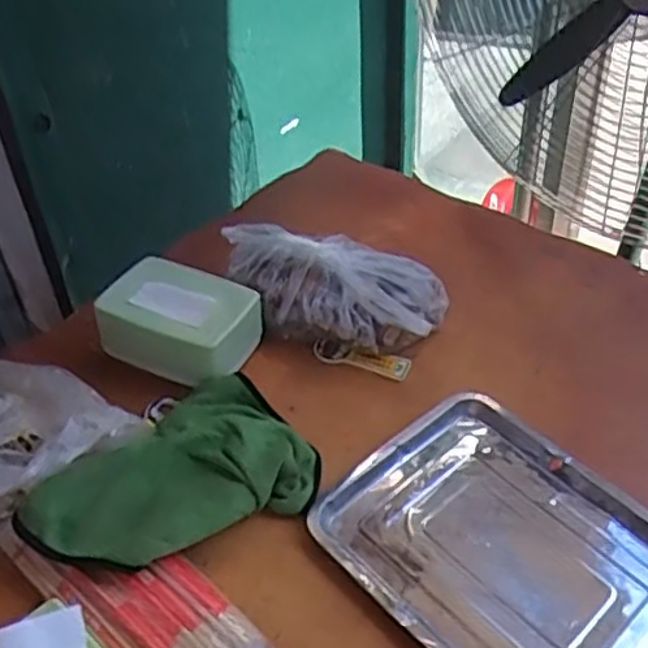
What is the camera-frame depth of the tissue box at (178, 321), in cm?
87.1
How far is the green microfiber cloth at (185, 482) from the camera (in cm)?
73.4
